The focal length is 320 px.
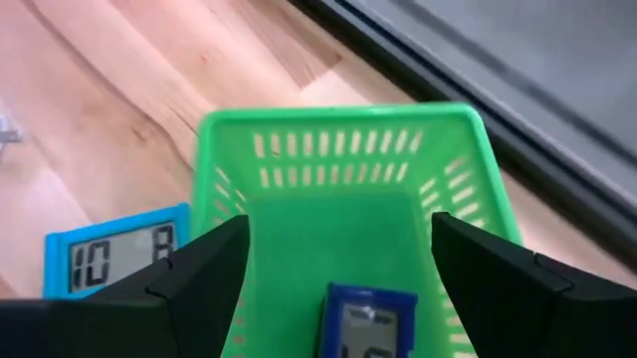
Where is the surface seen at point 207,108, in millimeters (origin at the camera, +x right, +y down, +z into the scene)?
(-65, -40, 192)

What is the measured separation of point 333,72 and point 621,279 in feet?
0.634

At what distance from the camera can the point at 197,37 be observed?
215 millimetres

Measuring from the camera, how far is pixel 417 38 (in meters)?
0.223

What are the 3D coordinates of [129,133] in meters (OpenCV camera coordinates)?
(-0.106, -0.024, 0.183)

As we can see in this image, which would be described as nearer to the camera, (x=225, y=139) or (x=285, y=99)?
(x=225, y=139)

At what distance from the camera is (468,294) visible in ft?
0.282

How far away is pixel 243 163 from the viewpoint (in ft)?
0.472

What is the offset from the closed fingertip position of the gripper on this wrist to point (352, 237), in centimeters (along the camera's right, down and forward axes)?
(0.8, 1.3, 5.5)

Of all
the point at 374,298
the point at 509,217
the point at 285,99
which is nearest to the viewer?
the point at 509,217

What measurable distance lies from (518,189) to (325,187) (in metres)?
0.109

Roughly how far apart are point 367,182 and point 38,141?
0.182m

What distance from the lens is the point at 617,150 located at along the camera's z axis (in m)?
0.197

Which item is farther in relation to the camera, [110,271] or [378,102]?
[378,102]

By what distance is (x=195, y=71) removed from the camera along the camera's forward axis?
203 mm

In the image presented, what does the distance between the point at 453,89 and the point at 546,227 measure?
0.092 m

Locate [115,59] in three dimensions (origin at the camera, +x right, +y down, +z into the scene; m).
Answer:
(-0.127, -0.074, 0.203)

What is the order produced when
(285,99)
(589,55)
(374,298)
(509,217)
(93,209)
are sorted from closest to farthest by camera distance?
(509,217)
(374,298)
(93,209)
(285,99)
(589,55)

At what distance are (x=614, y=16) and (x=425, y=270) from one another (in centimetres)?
26.2

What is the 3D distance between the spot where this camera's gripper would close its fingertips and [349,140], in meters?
0.047

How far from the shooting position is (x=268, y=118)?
12.5cm

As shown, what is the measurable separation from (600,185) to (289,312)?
172 millimetres

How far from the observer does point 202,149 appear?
0.118 metres

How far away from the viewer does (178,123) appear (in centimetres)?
18.7

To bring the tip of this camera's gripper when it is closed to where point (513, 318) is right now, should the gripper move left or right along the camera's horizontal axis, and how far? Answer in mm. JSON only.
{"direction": "right", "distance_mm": 32}

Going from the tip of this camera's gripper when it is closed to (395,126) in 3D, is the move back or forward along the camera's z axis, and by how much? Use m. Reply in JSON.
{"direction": "forward", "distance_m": 0.027}

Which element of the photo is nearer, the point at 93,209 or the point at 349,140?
the point at 349,140
